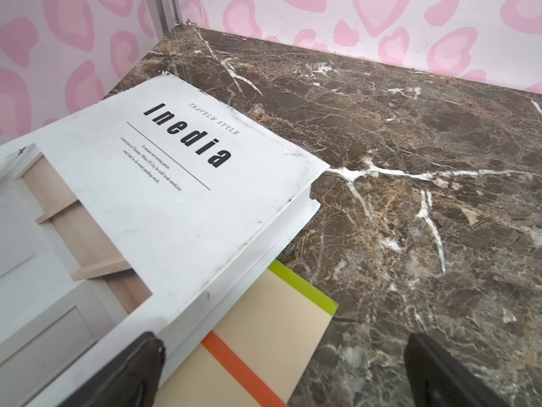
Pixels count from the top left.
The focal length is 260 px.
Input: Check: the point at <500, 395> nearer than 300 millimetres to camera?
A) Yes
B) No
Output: A) Yes
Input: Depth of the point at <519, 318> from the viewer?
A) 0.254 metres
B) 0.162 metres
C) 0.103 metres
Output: B) 0.162 metres
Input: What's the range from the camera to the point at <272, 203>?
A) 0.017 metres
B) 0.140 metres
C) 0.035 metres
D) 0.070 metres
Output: B) 0.140 metres
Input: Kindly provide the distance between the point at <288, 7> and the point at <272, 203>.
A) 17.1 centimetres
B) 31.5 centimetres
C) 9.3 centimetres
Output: B) 31.5 centimetres
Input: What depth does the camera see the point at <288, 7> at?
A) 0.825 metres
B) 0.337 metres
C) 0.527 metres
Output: B) 0.337 metres
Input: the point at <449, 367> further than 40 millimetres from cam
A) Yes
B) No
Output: A) Yes
